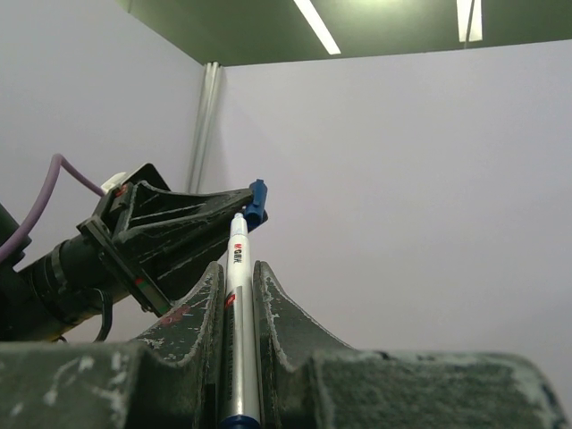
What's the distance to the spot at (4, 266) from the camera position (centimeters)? around 24.0 cm
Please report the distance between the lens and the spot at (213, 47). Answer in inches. around 121.4 in
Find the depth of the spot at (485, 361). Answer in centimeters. around 3.5 cm
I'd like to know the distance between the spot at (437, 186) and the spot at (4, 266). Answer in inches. around 27.2 in
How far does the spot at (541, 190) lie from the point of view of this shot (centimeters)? around 67.3 cm
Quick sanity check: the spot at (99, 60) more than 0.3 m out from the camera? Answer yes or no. yes
